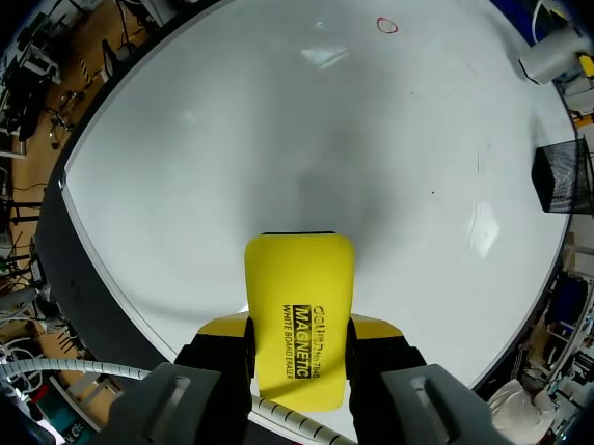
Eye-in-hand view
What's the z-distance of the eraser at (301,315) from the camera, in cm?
The eraser at (301,315) sits about 8.8 cm away.
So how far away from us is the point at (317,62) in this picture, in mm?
Close to 145 mm.
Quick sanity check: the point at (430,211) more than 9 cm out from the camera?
yes
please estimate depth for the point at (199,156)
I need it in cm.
Around 14.8 cm.
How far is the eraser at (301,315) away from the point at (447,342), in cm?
18.7 cm or so.
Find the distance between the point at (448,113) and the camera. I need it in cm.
Somewhere near 14.8 cm.
